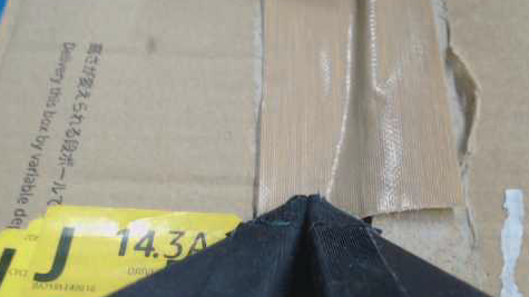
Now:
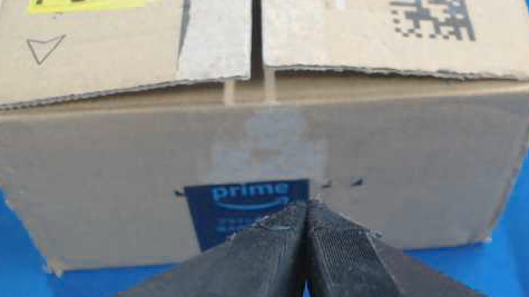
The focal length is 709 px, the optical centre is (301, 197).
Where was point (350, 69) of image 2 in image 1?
out of view
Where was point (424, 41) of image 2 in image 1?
out of view
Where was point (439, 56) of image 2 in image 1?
out of view
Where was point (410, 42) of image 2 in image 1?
out of view
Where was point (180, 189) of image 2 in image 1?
out of view
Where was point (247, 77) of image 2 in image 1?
out of view
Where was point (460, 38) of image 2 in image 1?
out of view
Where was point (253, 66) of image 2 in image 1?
out of view
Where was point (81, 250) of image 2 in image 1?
out of view
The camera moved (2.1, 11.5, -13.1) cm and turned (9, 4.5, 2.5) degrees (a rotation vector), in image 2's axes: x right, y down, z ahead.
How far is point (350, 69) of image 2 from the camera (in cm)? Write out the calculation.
In image 1: out of view, so can't triangulate
Depth by eye ≈ 24.0 cm
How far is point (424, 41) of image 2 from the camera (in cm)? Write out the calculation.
In image 1: out of view, so can't triangulate
Depth by eye ≈ 25.0 cm
